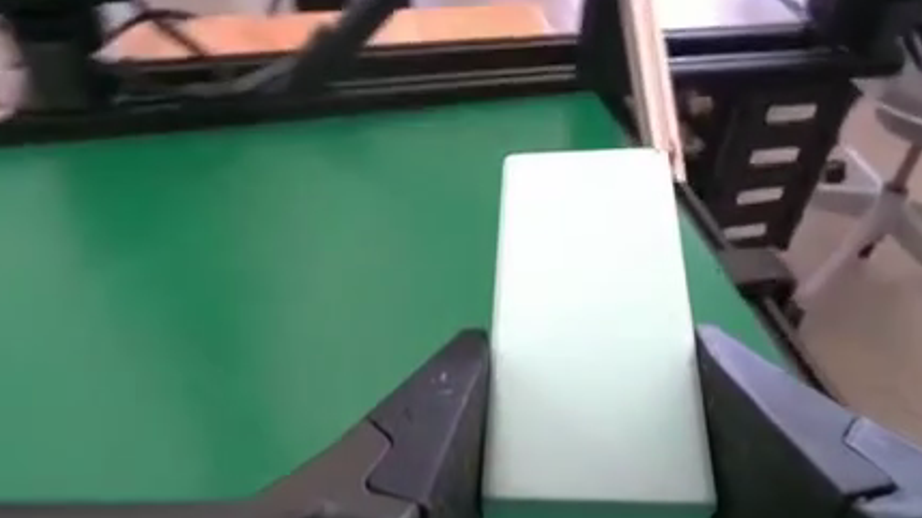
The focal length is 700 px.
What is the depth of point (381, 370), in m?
0.320
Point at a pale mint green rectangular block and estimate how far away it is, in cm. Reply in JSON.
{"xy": [596, 443], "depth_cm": 8.9}
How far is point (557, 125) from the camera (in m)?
0.493
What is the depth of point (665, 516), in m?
0.087
